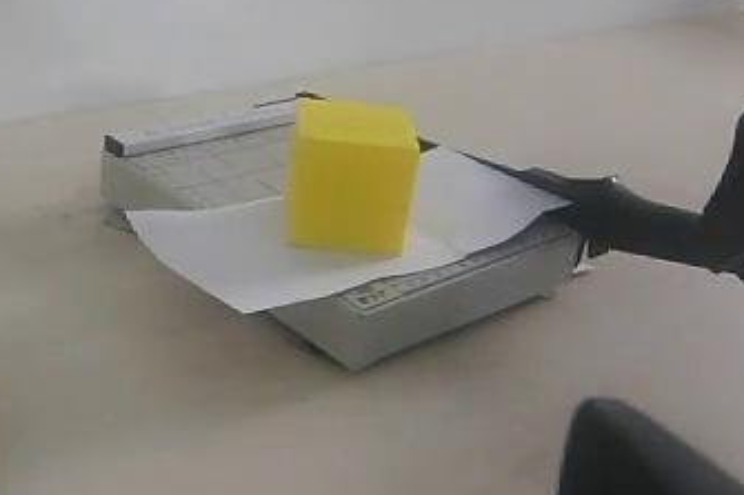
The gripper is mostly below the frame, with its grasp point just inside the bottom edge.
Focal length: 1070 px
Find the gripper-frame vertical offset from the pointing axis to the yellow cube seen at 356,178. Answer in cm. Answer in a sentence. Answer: Shift 9.7 cm down.
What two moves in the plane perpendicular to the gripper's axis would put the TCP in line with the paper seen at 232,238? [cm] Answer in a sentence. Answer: It's 1.9 cm to the left and 13.0 cm down in the gripper's frame.
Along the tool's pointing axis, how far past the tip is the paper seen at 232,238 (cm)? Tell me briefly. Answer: Approximately 41.1 cm.
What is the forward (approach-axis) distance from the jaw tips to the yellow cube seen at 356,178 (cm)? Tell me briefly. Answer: Approximately 40.6 cm.
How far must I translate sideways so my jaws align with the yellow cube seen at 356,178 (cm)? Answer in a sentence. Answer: My estimate is 4.4 cm to the right.
